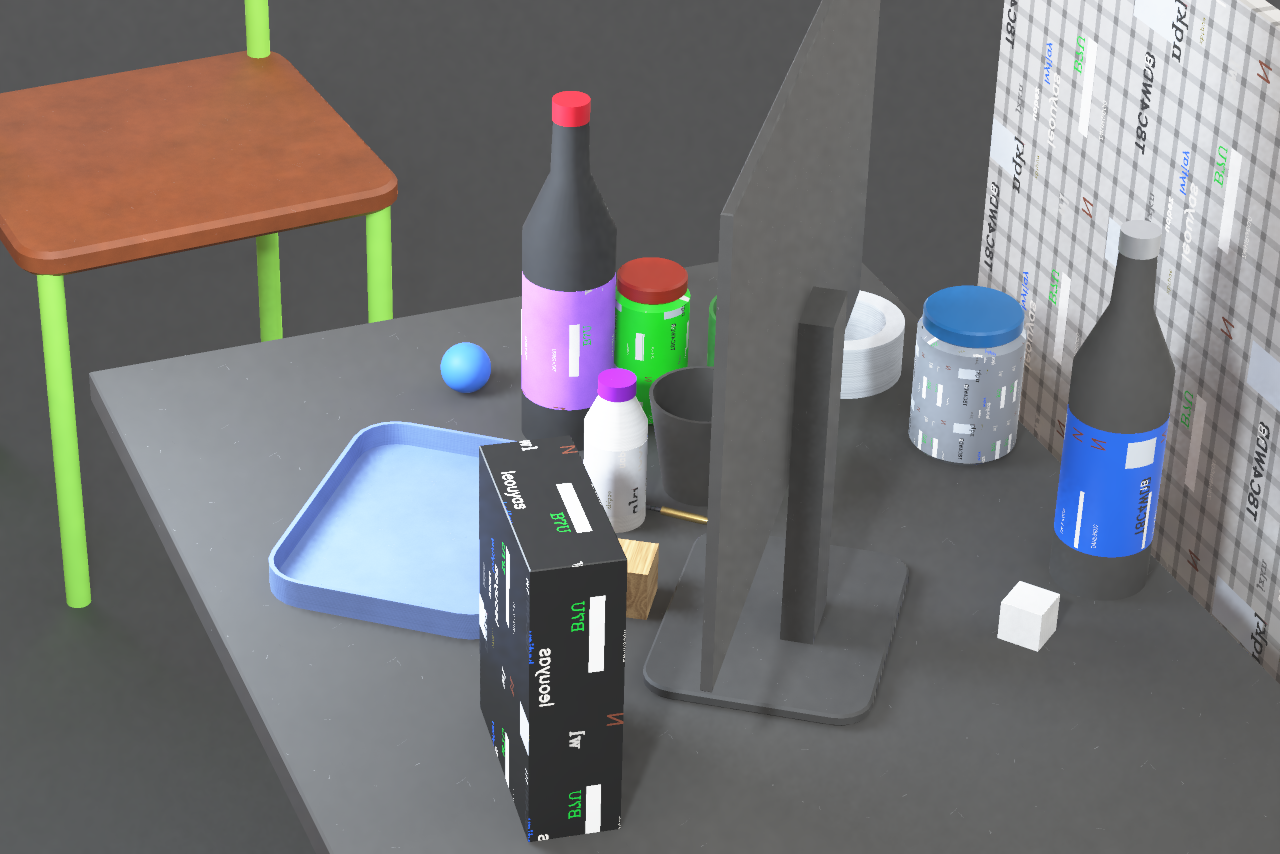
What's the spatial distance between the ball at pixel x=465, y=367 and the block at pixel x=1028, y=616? 0.55 metres
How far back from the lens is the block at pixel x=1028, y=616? 2.23 metres
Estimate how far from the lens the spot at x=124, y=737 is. 3.22 metres
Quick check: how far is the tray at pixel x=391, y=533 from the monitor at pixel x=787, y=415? 0.39 metres
